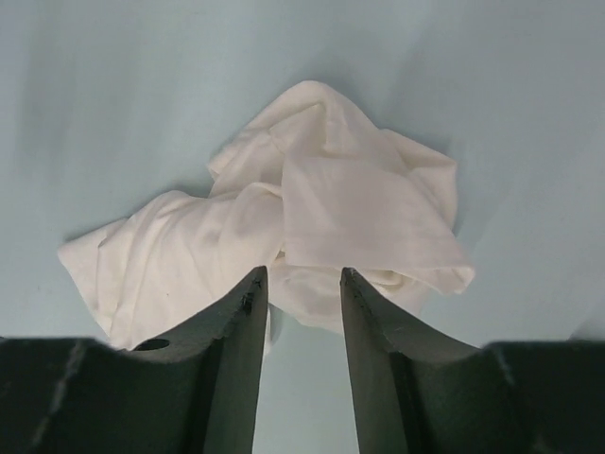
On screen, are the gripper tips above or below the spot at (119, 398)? The gripper tips appear above the spot at (119, 398) in the image.
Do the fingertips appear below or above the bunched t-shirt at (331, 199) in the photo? In the photo, the fingertips are below the bunched t-shirt at (331, 199).
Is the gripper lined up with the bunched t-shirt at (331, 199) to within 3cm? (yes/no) No.
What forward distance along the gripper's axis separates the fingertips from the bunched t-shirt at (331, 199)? Still 0.087m.
